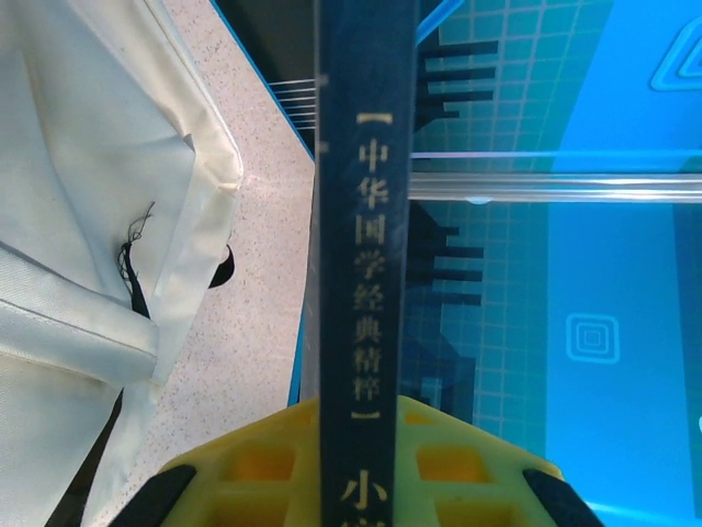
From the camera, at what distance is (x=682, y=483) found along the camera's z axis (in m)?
0.582

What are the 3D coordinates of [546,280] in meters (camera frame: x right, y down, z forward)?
(0.333, 0.030, 0.723)

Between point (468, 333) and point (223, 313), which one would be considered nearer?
point (223, 313)

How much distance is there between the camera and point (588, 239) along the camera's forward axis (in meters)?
0.720

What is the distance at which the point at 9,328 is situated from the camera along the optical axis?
185 millimetres

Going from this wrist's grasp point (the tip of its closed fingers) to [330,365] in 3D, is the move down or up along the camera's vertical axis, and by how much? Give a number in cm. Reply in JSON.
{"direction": "up", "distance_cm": 2.2}

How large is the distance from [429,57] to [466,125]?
0.501 ft

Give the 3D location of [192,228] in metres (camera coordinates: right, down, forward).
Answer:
(-0.129, -0.028, 0.346)

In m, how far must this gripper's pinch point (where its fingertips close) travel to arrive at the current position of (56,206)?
0.192

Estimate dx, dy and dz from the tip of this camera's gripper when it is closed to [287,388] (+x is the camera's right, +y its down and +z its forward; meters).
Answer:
(-0.105, 0.172, 0.610)

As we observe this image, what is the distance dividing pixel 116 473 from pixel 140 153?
8.57 inches

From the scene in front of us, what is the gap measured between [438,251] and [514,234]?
13.8 centimetres

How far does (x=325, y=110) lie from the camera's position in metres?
0.044

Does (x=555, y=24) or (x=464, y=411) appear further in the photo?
(x=464, y=411)

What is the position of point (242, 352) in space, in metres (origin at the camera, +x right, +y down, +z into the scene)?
(-0.140, 0.116, 0.552)

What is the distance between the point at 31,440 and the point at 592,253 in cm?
76.3

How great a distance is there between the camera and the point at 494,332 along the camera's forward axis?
2.371 ft

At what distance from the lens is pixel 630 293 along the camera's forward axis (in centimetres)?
67.4

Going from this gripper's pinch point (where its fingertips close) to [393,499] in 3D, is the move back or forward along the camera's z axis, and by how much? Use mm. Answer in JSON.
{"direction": "back", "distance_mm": 40}

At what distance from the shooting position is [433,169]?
0.785 metres

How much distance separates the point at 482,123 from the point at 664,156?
0.952 ft

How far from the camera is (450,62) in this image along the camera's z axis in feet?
1.730

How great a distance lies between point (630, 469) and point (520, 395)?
0.170 metres

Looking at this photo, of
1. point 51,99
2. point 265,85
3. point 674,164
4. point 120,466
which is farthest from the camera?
point 674,164

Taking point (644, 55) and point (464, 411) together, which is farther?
point (464, 411)

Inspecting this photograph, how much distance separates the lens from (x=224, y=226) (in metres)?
0.374

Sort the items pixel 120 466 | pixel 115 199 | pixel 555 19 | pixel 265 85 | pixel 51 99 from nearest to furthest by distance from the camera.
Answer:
1. pixel 51 99
2. pixel 115 199
3. pixel 120 466
4. pixel 555 19
5. pixel 265 85
